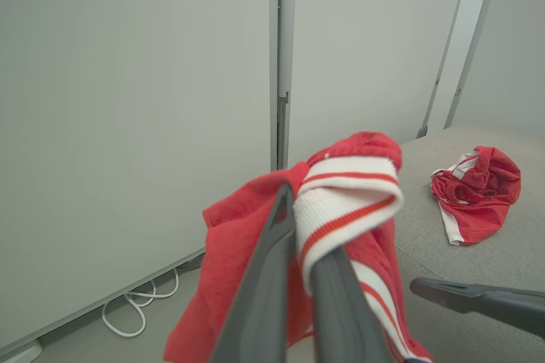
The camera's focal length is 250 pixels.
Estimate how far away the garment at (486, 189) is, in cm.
43.9
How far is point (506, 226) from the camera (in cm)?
43.7
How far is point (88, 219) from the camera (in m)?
0.50
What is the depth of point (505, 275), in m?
0.35
